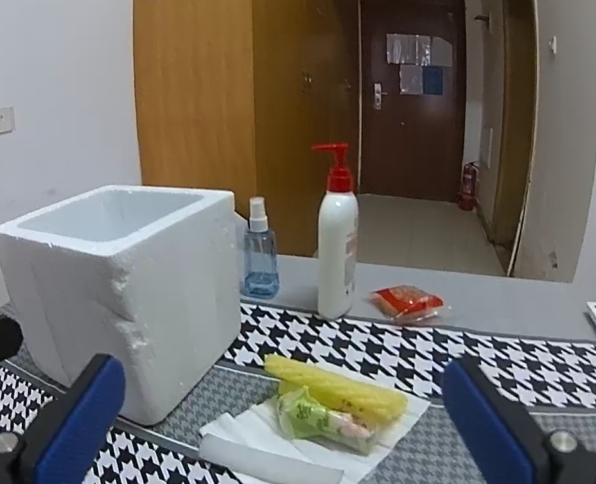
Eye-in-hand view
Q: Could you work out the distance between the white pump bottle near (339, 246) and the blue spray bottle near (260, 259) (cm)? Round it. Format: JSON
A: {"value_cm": 12}
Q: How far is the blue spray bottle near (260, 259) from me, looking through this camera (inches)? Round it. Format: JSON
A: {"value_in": 20}
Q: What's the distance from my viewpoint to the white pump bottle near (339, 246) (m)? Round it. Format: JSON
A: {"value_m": 0.43}
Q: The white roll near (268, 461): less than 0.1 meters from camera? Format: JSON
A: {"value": false}
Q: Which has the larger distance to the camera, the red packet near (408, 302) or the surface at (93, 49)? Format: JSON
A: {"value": "surface at (93, 49)"}
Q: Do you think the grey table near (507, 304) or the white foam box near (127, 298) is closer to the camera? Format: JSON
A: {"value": "white foam box"}
